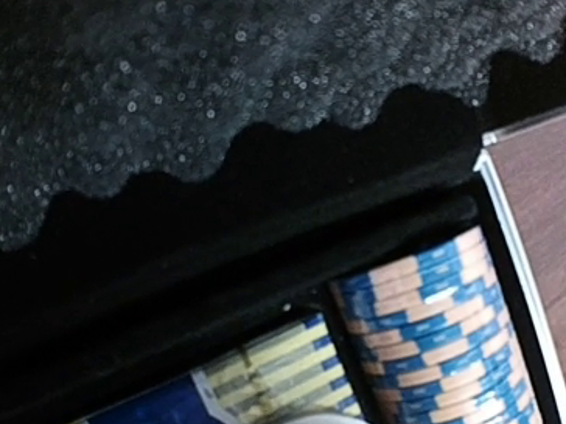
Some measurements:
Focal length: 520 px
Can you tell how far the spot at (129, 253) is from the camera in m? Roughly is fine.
I'd say 0.09m.
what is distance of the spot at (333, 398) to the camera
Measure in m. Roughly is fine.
Its depth is about 0.11m.
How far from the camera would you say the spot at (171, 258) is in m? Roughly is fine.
The camera is 0.09m from the spot at (171, 258).
